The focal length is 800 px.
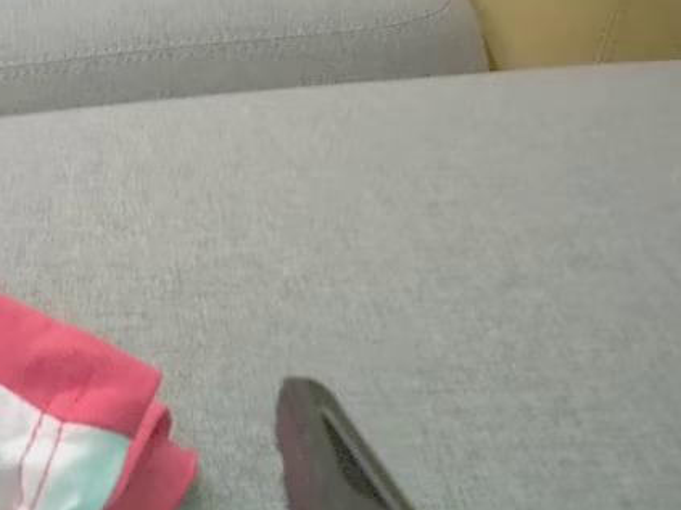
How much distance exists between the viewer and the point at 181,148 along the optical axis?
334 millimetres

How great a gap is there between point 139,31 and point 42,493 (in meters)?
0.432

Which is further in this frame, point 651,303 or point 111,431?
point 651,303

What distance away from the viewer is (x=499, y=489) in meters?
0.207

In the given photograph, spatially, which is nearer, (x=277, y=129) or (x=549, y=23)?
(x=277, y=129)

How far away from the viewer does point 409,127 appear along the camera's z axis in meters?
0.355

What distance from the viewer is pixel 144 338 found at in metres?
0.232

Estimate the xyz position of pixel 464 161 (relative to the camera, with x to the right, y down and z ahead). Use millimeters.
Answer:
(44, -34, 332)

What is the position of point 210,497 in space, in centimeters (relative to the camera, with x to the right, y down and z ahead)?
(-3.1, 6.0, 19.2)

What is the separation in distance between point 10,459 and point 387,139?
0.244m

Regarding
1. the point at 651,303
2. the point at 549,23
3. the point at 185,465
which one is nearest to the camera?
the point at 185,465

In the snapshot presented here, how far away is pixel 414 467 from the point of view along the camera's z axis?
8.22 inches

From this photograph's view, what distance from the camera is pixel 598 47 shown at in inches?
22.00

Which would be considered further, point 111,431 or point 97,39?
point 97,39

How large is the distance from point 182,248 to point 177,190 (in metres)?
0.041

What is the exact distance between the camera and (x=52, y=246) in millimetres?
264

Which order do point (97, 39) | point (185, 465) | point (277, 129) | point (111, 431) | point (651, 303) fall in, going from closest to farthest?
point (111, 431) < point (185, 465) < point (651, 303) < point (277, 129) < point (97, 39)

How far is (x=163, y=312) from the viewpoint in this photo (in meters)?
0.241

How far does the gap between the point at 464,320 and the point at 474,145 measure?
0.110m

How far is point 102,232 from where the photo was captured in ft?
0.897

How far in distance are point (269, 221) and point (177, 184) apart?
44 millimetres

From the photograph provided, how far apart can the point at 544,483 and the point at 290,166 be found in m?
0.160

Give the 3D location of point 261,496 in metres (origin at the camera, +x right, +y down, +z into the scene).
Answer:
(-0.018, 0.060, 0.195)
